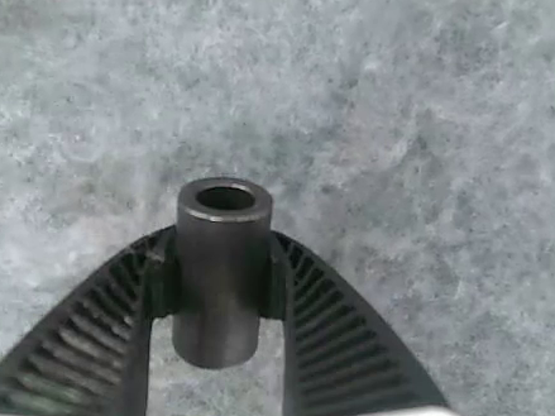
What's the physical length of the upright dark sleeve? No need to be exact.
The maximum extent of the upright dark sleeve is roughly 0.04m.
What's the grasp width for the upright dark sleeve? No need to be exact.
The upright dark sleeve measures 0.02m across.
